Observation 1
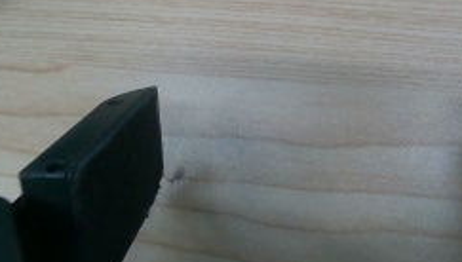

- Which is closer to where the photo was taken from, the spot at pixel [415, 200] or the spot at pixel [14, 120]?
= spot at pixel [415, 200]
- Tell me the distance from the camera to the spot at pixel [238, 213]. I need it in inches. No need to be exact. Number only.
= 4
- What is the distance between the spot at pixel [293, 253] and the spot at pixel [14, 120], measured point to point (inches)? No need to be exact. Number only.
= 4
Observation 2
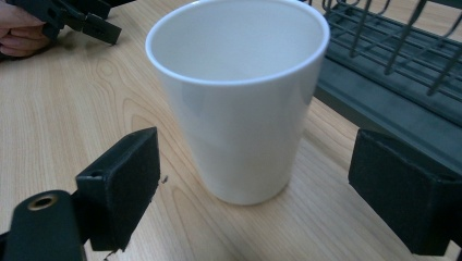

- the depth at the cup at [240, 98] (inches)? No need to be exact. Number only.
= 3
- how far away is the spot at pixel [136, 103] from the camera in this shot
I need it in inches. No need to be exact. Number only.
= 9
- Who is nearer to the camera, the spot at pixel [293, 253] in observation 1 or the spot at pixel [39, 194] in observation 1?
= spot at pixel [39, 194] in observation 1
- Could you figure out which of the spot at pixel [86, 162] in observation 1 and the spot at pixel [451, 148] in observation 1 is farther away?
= spot at pixel [451, 148] in observation 1
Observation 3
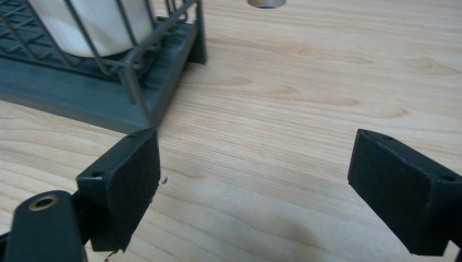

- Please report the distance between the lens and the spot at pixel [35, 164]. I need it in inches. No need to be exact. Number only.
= 6
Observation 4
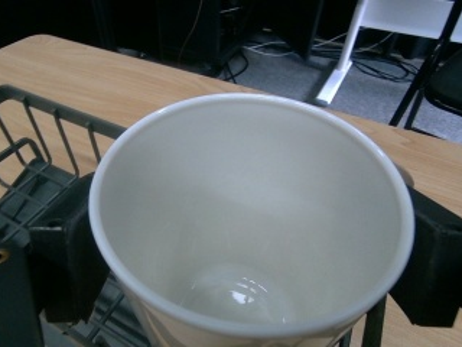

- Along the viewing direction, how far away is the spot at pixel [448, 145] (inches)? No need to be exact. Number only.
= 13
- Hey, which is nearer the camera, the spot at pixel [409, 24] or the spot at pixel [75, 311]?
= spot at pixel [75, 311]
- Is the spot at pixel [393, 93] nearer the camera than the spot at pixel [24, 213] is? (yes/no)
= No
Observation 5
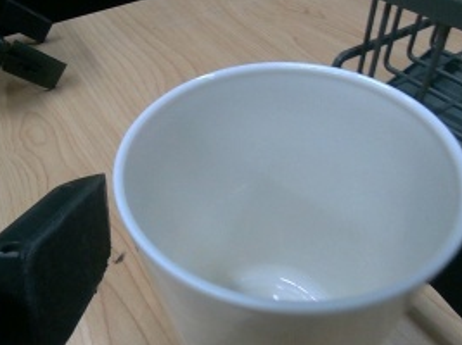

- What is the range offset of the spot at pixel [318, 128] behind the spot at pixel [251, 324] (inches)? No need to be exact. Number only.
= 2
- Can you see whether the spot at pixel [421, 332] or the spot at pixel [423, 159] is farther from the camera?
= spot at pixel [421, 332]
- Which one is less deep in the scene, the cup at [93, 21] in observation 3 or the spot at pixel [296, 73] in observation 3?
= cup at [93, 21] in observation 3
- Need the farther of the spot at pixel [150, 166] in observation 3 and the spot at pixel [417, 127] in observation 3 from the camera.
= spot at pixel [417, 127] in observation 3
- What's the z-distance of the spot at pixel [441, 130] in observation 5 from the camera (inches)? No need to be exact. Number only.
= 3
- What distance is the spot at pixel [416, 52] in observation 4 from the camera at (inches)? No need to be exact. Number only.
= 69
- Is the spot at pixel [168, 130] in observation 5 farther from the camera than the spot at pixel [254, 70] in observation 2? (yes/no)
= No
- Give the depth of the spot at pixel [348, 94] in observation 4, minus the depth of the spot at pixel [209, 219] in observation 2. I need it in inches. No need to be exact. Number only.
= 54
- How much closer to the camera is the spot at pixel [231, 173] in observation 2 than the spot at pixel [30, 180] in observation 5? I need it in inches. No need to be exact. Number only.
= 4
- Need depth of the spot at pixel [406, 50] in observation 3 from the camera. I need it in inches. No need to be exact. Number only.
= 9
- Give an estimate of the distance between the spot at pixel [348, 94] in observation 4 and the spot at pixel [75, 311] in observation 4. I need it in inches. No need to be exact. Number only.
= 64
